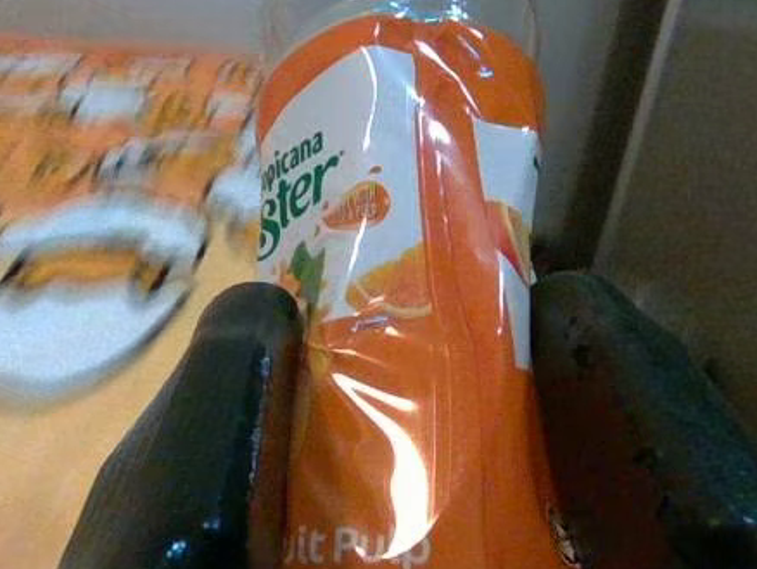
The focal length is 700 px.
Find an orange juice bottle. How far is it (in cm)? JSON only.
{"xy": [403, 104], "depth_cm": 10.7}
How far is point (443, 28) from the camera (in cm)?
11.4
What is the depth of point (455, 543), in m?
0.077
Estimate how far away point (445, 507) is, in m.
0.078
